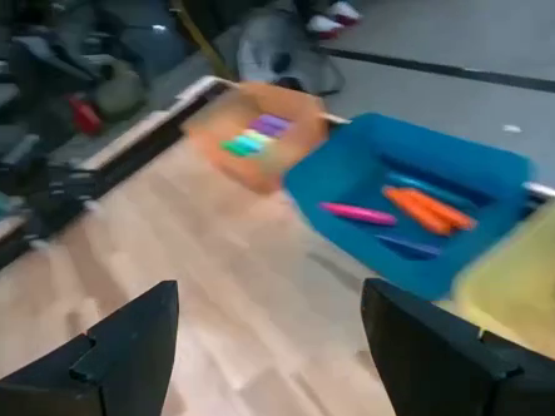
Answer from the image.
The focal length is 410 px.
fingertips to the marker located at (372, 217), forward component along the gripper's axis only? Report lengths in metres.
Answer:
0.279
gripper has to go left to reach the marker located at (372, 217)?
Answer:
No
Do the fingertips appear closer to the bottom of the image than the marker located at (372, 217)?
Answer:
Yes
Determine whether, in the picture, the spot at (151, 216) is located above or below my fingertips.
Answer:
Above
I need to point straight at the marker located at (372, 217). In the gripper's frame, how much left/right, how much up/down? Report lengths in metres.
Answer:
right by 0.122; down by 0.076
